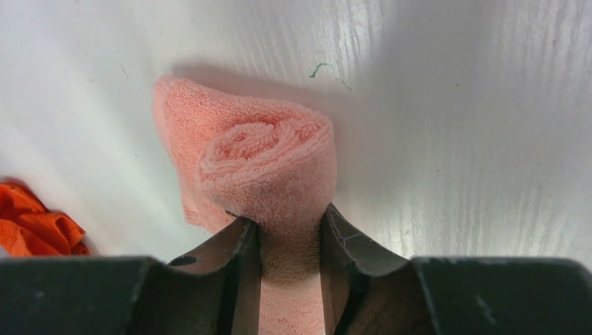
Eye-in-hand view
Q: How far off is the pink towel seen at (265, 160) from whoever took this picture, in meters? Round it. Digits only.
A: 0.12
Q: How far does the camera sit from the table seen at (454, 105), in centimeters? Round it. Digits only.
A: 11
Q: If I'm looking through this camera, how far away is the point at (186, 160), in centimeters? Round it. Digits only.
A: 16
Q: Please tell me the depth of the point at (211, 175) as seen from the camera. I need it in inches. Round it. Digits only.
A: 5
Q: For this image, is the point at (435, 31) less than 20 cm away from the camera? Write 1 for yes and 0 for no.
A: 1
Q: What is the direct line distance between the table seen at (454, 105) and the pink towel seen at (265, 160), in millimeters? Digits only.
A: 71
